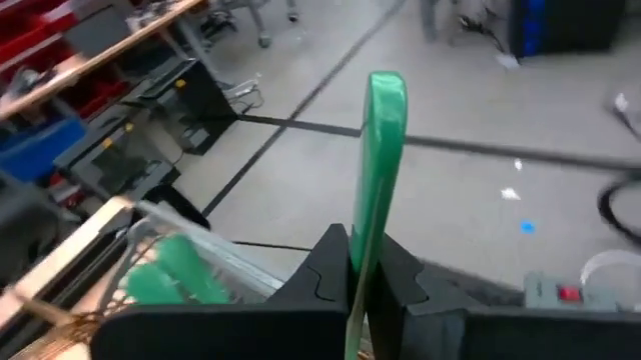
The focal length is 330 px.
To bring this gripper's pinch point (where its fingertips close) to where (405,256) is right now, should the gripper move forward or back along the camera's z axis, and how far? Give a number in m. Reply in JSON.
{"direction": "back", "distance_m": 0.030}

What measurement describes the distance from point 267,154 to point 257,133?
1.078 feet

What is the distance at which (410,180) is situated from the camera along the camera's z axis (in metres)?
1.453

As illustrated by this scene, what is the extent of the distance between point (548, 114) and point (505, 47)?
0.671 metres

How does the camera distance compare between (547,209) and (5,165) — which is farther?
(5,165)

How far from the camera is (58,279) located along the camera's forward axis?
509 mm

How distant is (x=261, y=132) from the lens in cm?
228.5

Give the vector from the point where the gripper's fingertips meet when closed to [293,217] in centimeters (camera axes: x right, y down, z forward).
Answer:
(-14.6, 15.5, 146.6)

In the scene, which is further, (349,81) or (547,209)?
(349,81)

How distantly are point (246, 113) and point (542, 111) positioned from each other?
6.422 feet

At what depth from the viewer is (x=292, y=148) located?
1.983 metres

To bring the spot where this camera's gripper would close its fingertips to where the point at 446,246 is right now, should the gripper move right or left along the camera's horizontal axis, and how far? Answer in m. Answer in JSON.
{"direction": "right", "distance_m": 0.446}

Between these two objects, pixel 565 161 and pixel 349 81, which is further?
pixel 349 81

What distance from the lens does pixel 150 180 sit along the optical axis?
86.85 inches

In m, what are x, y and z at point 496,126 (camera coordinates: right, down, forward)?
(0.814, -0.259, 1.493)

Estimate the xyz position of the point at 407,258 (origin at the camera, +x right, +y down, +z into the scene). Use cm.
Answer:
(2.1, 1.9, 7.8)

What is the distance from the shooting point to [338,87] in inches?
89.59

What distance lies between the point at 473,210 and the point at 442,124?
563 mm

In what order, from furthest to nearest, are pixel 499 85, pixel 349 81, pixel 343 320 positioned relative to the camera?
1. pixel 349 81
2. pixel 499 85
3. pixel 343 320

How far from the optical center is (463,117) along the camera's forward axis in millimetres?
1615

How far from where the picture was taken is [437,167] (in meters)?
1.449

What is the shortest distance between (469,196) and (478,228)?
157mm

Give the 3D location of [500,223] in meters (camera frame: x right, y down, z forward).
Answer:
(0.649, 0.151, 1.164)

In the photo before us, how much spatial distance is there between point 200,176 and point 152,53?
5.373ft

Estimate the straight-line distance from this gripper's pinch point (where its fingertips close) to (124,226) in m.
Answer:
0.555

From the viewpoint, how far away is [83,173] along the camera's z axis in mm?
1894

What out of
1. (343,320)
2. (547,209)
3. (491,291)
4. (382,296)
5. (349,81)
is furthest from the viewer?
(349,81)
